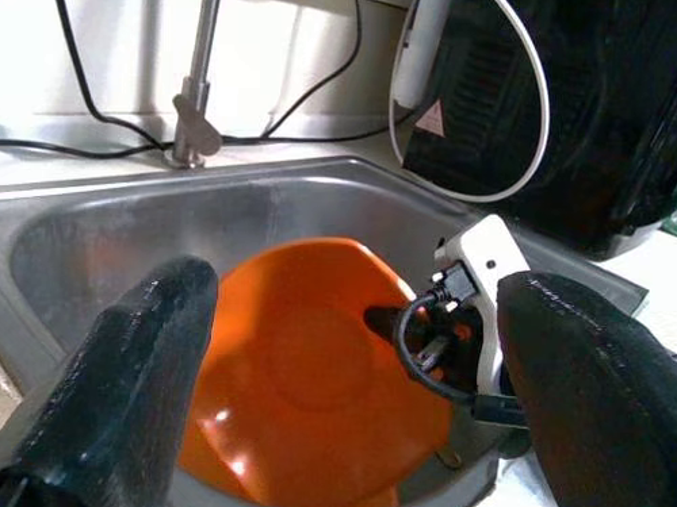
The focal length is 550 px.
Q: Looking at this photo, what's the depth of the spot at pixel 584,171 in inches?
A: 24.4
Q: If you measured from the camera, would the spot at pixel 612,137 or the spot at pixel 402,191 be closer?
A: spot at pixel 612,137
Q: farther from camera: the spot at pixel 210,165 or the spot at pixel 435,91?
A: spot at pixel 435,91
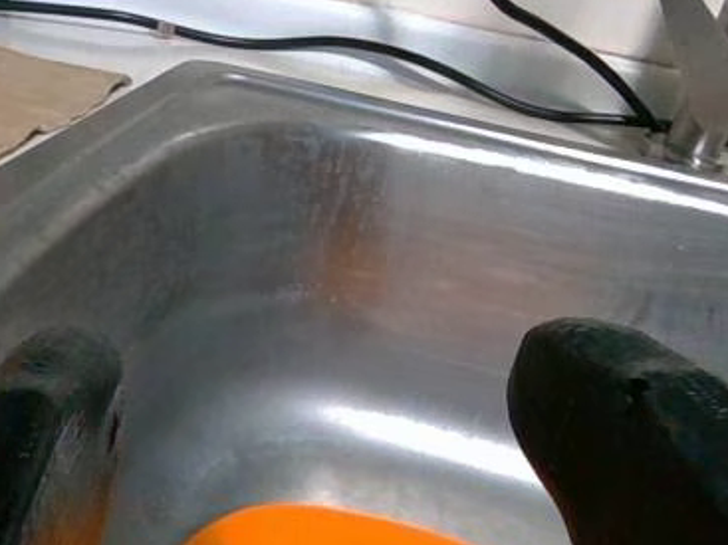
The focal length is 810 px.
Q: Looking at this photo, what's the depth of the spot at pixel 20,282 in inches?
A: 8.2
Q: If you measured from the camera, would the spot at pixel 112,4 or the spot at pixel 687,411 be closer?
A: spot at pixel 687,411
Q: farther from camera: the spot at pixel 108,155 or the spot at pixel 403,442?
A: spot at pixel 403,442
